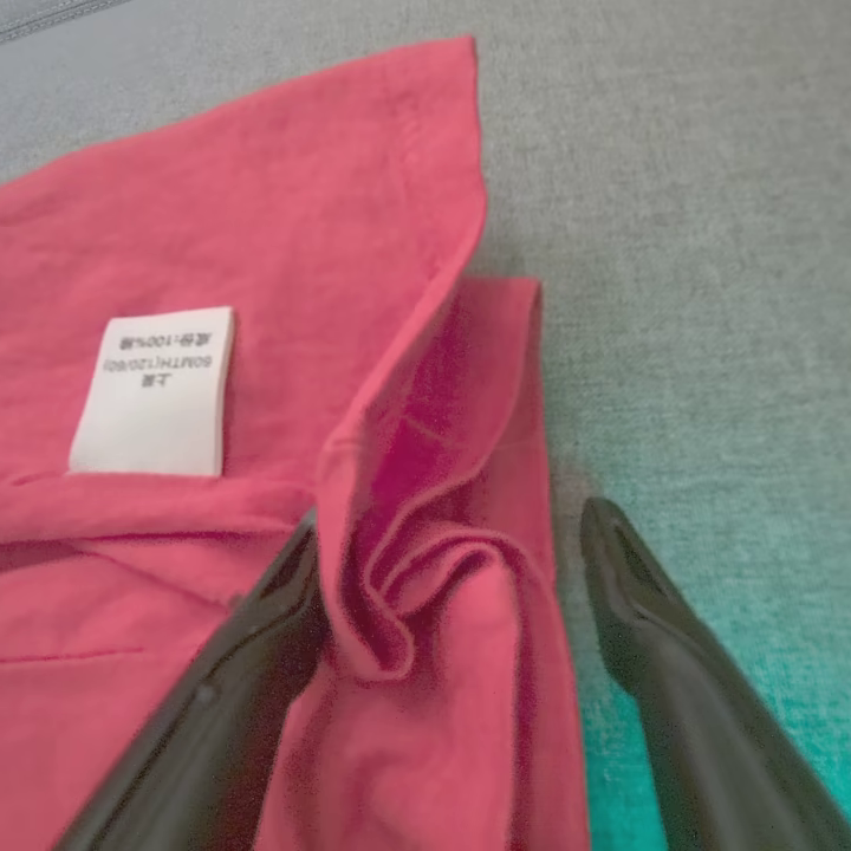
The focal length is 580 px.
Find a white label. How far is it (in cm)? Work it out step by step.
Position in the image: (155, 394)
Endpoints: (149, 473), (153, 315)
Size in the image = sqrt((153 - 149)**2 + (473 - 315)**2) = 158 px
Real size ~ 3.2 cm
Distance = focal length * real size / size in the image = 580 * 3.2 / 158 = 11.7 cm
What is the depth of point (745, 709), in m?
0.066
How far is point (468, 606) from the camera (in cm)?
8.9
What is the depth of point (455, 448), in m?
0.103
